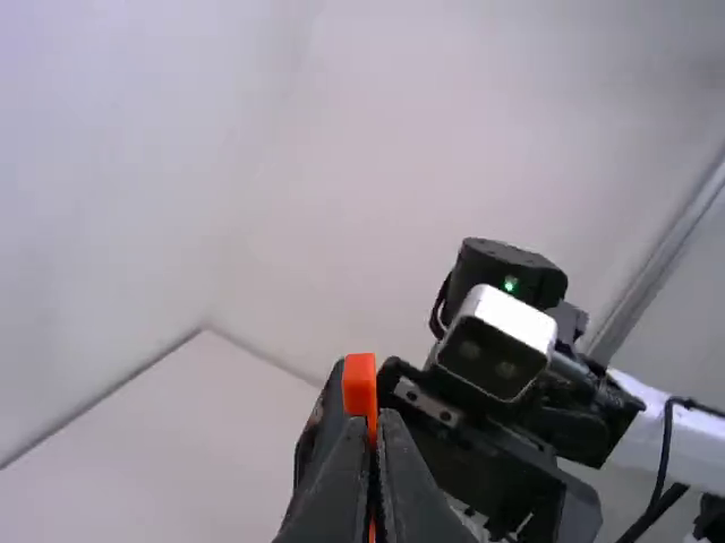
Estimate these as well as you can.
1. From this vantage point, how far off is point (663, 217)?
about 826 millimeters
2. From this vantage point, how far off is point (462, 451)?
about 215 millimeters
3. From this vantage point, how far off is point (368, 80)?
about 850 millimeters
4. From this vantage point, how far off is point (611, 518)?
about 962 millimeters
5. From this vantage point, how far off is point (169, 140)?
about 612 millimeters
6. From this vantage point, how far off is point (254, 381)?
about 951 millimeters
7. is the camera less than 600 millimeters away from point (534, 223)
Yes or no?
no
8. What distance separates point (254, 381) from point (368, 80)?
about 662 millimeters
